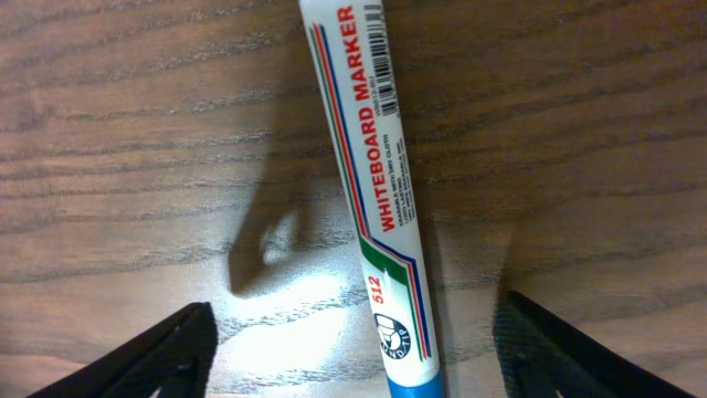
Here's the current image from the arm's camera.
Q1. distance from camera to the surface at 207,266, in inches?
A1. Its depth is about 4.2 in.

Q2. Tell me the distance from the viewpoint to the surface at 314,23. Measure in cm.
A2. I'd say 6.7 cm.

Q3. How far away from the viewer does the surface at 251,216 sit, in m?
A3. It's roughly 0.099 m from the lens.

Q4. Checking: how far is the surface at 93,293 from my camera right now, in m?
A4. Estimated at 0.117 m.

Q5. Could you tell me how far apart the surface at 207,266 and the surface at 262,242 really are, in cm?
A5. Roughly 2.0 cm.

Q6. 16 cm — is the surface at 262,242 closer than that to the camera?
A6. yes

